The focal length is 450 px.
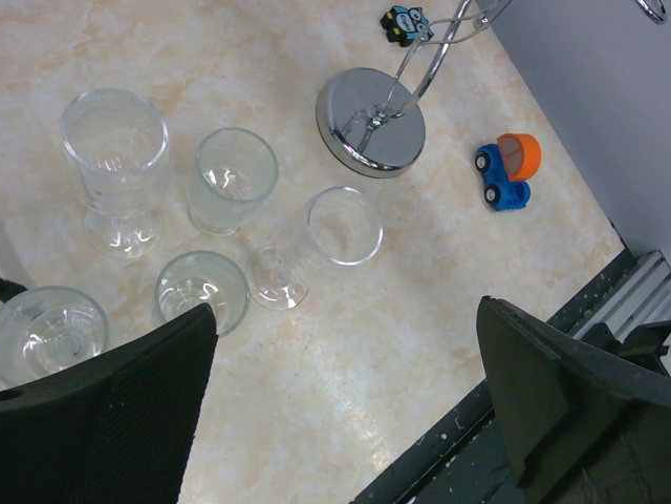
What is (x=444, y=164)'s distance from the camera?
61.0 cm

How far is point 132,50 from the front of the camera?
484 mm

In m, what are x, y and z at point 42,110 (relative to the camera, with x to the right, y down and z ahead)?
(-0.277, -0.133, 0.434)

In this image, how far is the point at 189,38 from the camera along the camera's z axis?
0.51 m

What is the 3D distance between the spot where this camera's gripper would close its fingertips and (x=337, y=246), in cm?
16.8

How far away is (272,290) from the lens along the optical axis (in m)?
0.47

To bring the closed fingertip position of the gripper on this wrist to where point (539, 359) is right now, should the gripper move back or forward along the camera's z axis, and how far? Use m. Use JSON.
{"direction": "back", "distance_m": 0.050}

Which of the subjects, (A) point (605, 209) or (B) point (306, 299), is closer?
(B) point (306, 299)

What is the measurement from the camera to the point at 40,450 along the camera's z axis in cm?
6.6

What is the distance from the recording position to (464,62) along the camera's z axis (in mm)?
683

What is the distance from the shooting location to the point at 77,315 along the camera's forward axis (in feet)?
1.03

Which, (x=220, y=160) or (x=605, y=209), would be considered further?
(x=605, y=209)

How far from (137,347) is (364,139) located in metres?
0.47

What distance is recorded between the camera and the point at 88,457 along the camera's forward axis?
0.254ft

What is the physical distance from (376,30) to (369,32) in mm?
14

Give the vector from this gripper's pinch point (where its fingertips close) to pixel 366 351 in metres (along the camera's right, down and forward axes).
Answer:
(0.028, 0.089, 0.344)

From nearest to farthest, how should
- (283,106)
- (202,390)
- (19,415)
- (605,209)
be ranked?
(19,415), (202,390), (283,106), (605,209)

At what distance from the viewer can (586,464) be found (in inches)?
3.17

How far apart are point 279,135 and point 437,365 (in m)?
0.32

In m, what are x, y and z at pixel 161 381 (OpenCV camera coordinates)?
(-0.040, 0.030, 0.107)

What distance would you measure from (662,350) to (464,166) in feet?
1.05

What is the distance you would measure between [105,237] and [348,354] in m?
0.26

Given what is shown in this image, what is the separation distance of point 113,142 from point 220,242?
0.19 metres

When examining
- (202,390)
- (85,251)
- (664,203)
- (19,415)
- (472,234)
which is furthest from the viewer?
(664,203)

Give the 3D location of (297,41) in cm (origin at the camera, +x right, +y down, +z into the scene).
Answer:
(-4.8, -26.5, 57.1)

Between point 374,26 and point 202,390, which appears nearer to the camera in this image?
point 202,390

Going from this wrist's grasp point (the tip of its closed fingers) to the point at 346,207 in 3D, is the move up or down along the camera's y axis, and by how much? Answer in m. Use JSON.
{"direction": "up", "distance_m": 0.051}
